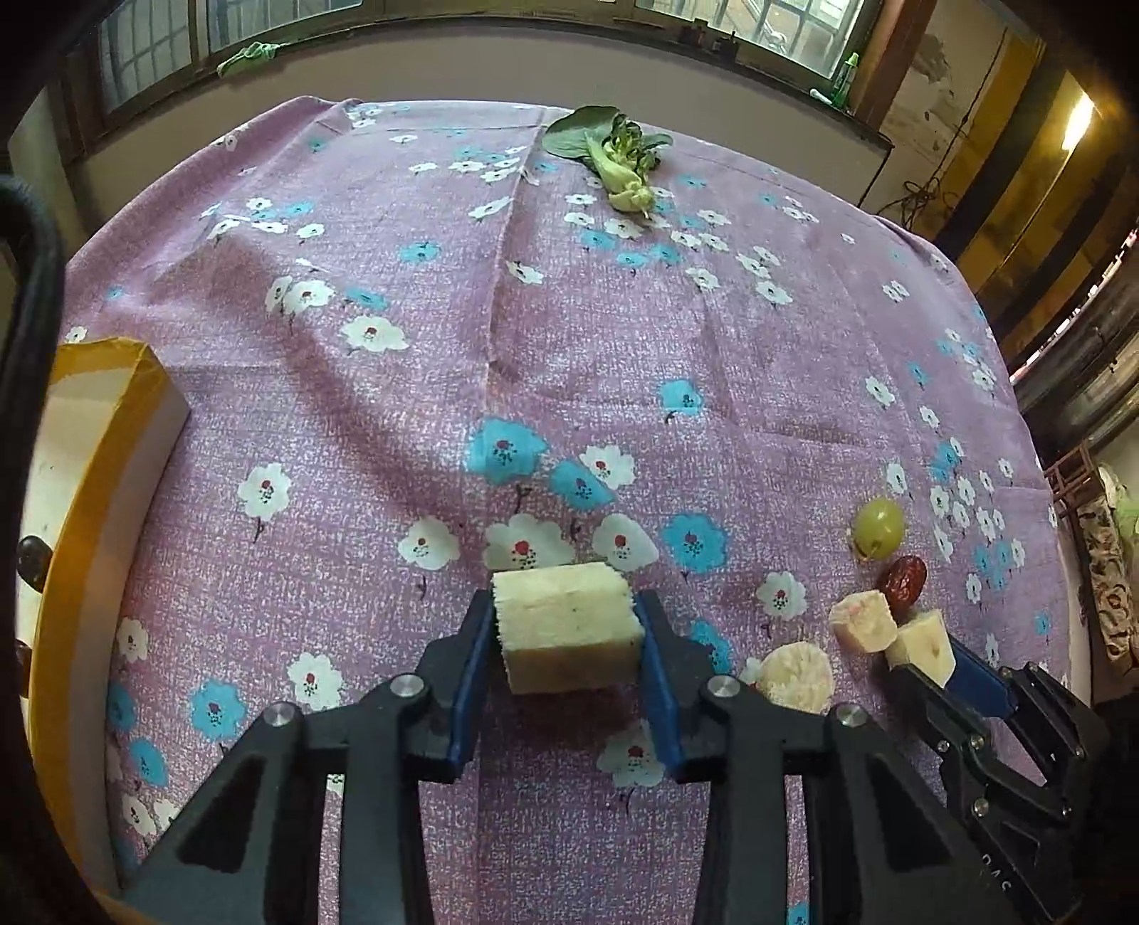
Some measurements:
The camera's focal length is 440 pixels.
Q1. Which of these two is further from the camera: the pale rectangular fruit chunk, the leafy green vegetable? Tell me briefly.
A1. Farther: the leafy green vegetable

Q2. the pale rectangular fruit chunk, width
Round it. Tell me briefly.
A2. 3 cm

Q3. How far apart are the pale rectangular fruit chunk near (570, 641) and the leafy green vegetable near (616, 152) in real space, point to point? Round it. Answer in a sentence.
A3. I'd say 34 cm.

